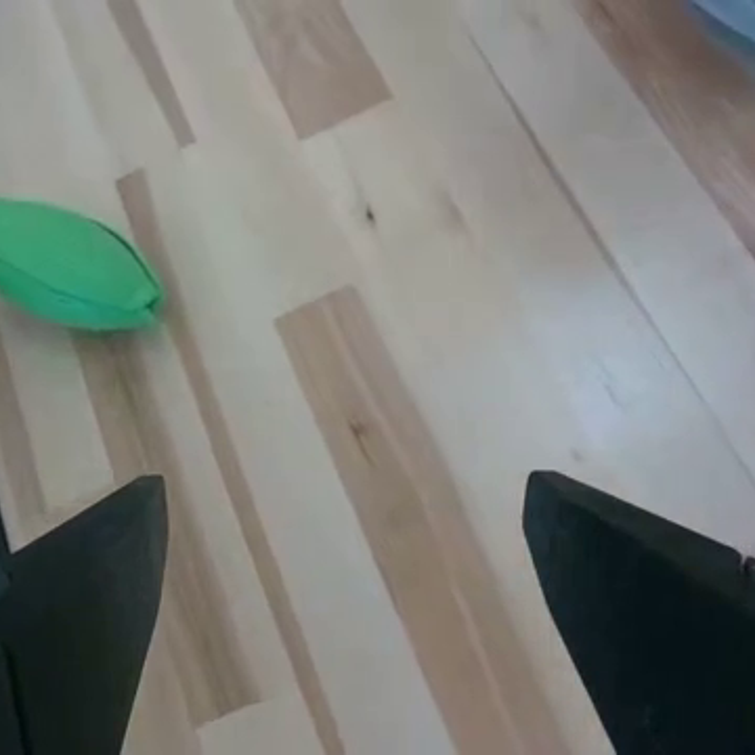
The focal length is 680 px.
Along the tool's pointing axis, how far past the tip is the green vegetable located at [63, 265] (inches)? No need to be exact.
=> 7 inches
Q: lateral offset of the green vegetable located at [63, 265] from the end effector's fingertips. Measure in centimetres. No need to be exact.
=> left: 10 centimetres
